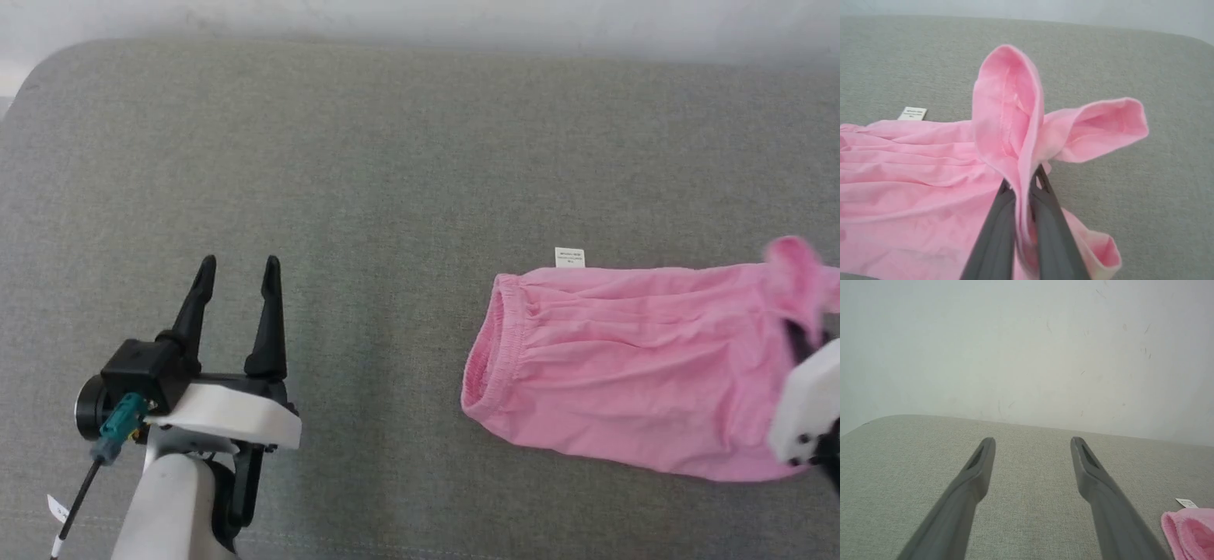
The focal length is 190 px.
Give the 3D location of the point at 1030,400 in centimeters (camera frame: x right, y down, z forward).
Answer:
(1.2, -5.9, 59.8)

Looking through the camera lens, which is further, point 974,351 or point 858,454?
point 974,351

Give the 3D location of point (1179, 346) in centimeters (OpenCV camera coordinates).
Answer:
(42.6, -20.7, 50.1)

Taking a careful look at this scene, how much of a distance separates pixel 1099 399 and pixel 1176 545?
438 mm

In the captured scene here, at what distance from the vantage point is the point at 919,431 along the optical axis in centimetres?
39.8

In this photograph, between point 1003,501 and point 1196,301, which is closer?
point 1003,501

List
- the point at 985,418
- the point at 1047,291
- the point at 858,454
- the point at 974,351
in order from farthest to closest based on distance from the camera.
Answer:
the point at 985,418
the point at 974,351
the point at 1047,291
the point at 858,454

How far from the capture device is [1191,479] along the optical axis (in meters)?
0.33

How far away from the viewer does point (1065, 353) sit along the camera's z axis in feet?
1.73

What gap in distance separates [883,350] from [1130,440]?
696 mm

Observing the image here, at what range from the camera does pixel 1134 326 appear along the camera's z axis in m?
0.49

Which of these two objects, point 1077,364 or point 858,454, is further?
point 1077,364

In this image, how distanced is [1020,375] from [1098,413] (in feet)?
0.90

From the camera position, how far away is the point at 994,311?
19.28 inches

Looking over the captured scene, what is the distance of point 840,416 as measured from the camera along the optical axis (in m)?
0.65

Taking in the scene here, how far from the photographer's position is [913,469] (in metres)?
0.29

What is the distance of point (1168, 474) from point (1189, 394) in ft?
1.28

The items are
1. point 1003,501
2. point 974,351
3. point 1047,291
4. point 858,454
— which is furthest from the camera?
point 974,351

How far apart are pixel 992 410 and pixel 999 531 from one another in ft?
1.44

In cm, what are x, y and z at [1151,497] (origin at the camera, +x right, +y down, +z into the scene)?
(18.2, 11.5, 27.1)

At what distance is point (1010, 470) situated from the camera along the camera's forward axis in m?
0.30

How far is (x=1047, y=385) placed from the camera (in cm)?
57.3

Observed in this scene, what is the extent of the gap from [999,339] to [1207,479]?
0.56 meters
